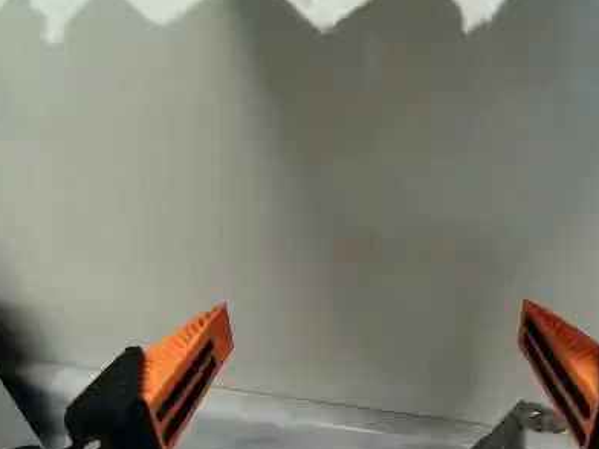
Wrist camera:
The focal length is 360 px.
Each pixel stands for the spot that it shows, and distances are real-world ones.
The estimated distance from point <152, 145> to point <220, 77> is 8.9 cm.
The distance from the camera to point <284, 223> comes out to 31.4 cm.
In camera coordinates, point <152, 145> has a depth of 32.6 cm.
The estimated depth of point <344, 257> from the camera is 30.8 cm.
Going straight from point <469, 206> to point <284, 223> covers 15.0 cm.
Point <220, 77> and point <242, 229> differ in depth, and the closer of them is point <220, 77>.
